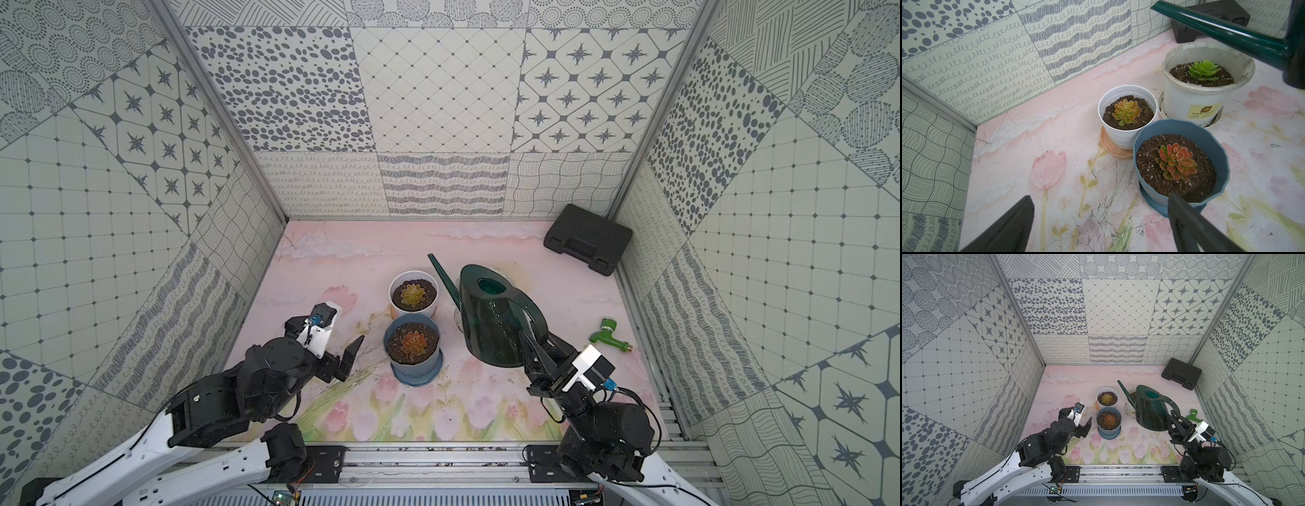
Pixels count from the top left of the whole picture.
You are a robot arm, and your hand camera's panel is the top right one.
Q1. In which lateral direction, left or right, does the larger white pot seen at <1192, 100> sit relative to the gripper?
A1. Confirmed: right.

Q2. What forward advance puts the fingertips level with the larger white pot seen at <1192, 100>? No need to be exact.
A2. Something like 0.23 metres.

